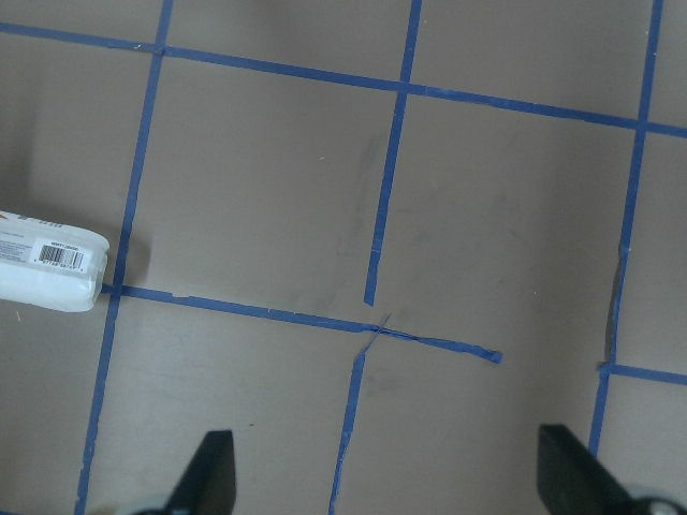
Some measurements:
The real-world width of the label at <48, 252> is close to 0.9 inches.
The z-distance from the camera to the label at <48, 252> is 16.5 inches.
